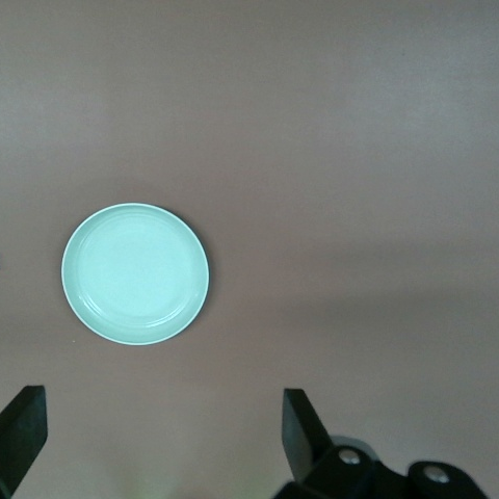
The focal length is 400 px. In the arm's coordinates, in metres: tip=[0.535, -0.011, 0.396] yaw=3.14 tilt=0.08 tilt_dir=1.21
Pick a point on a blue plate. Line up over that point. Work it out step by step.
Blue plate: pixel (135, 265)
Where the gripper would land: (191, 242)
Gap right in the image ≈ -0.079 m
Gap up in the image ≈ -0.034 m
Image right, in the arm's axes = (cos(yaw), sin(yaw)) = (cos(3.14), sin(3.14)) = (-1.000, 0.002)
Image up, in the arm's axes = (-sin(yaw), cos(yaw)) = (-0.002, -1.000)
Move = gap right × image right + gap up × image up = -0.079 × (-1.000, 0.002) + (-0.034) × (-0.002, -1.000) = (0.079, 0.034) m
New position = tip + move = (0.535, -0.011) + (0.079, 0.034) = (0.614, 0.023) m
Distance to move = √(0.079² + 0.034²) = 0.086 m
Lined up before moving (within 0.02 m)? 0.086 ≥ 0.02, so no
